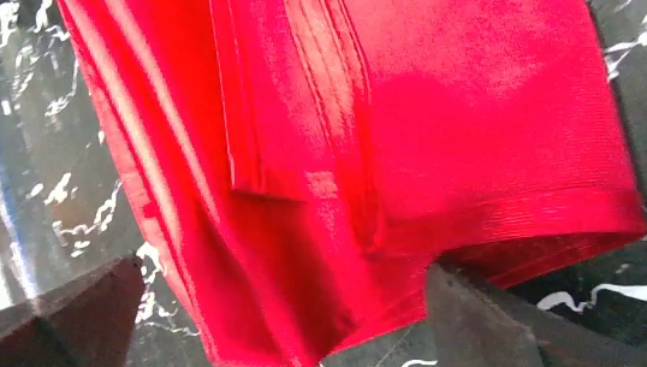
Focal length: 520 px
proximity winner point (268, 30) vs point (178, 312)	Point (268, 30)
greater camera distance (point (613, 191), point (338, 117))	Point (338, 117)
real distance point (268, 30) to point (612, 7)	92 mm
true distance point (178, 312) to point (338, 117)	146 mm
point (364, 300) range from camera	159 mm
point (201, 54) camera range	158 mm
